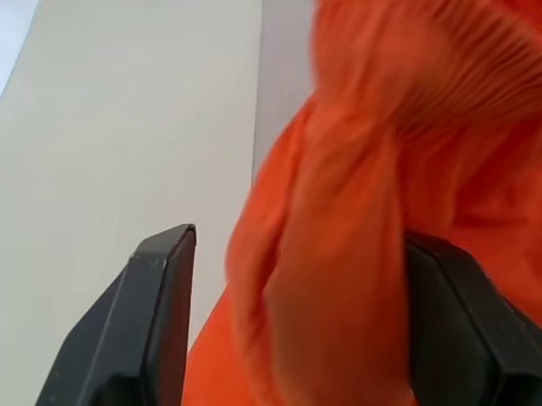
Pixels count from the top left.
Is the point at (x=310, y=255) out past 11 cm from the camera?
No

Range to the point at (x=398, y=147)? (Unit: centimeters)
8.1

So how far away from us is the point at (x=396, y=2) in this picture? (Unit: centimeters)
7.3

depth of the point at (x=481, y=4)
(Unit: centimeters)
7.1

Measure how far the point at (x=337, y=311) and the point at (x=398, y=147) are from each other. (Unit: centimeters)
3.0

Where along the depth axis is the point at (x=304, y=236), counting from the camera? (Unit: centimeters)
7.7

The point at (x=390, y=266) — depth? (Unit: centimeters)
8.0

